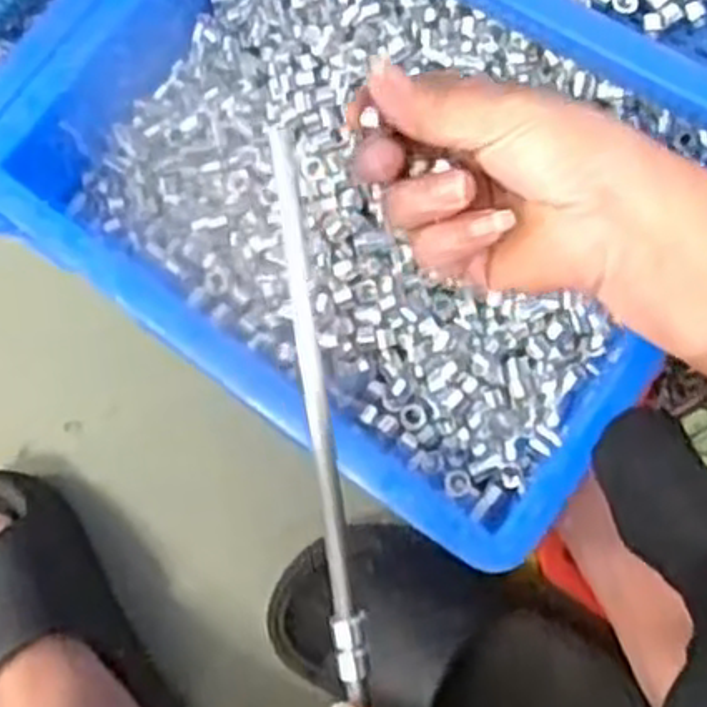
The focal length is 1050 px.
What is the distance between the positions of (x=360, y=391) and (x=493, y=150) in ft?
0.554

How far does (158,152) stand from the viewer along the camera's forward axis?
550 mm

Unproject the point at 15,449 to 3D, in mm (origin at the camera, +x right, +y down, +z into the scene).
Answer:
(-245, 67, 815)

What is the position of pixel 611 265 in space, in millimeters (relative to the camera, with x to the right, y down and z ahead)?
(96, -33, 382)

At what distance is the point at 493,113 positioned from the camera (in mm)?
374

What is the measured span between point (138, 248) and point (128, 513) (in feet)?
1.031

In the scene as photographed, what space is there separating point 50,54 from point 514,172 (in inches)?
9.53

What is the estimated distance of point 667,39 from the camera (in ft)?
1.556

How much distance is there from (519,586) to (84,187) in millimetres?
362

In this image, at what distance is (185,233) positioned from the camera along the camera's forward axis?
0.540m

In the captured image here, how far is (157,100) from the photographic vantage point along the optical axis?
1.788 feet

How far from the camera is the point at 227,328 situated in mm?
517

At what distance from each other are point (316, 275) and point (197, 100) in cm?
11.4

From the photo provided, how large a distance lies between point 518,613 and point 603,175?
0.389 metres

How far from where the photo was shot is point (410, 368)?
1.674ft

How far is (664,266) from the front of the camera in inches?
14.67

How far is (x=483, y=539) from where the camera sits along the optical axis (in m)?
0.451

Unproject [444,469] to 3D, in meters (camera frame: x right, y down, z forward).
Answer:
(0.044, 0.053, 0.502)
